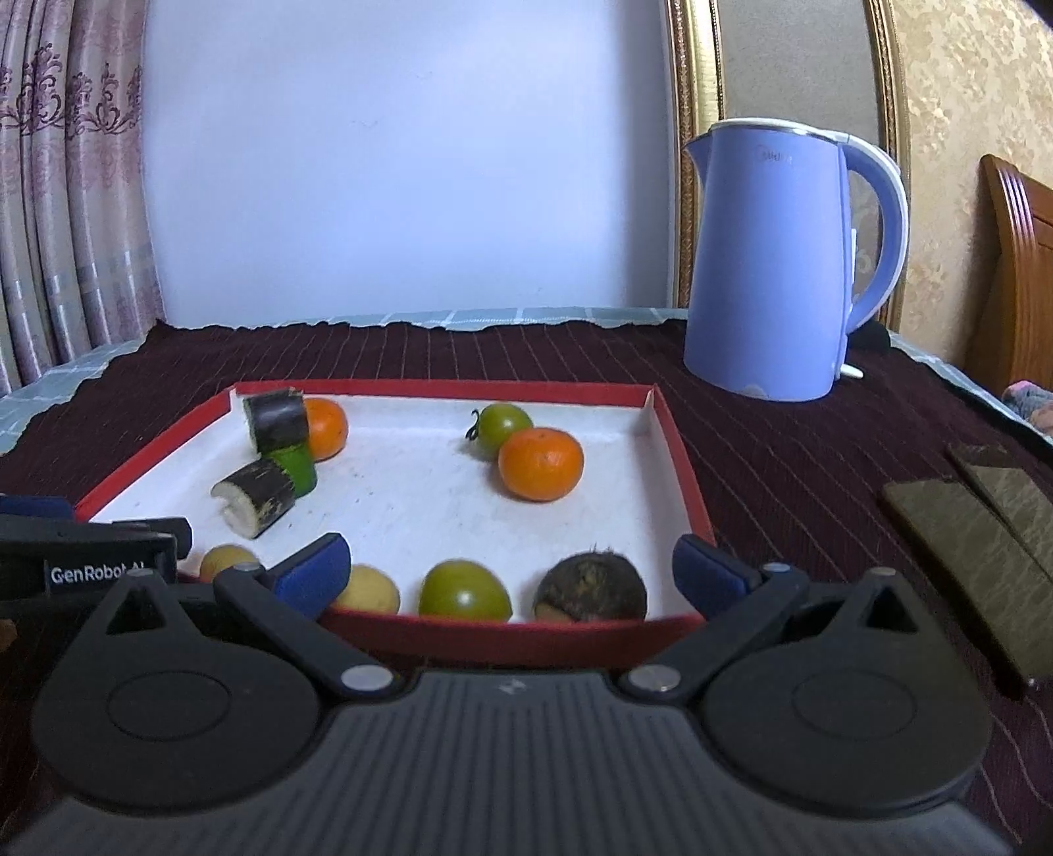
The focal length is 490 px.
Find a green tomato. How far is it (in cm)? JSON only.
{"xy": [504, 427], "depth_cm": 27.8}
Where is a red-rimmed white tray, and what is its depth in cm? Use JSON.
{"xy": [680, 464], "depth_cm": 23.5}
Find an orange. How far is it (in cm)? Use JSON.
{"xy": [538, 464], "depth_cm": 24.5}
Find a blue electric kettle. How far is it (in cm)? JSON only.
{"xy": [769, 263], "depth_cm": 33.9}
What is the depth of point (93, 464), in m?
0.299
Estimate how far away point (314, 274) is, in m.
0.922
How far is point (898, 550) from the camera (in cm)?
19.3
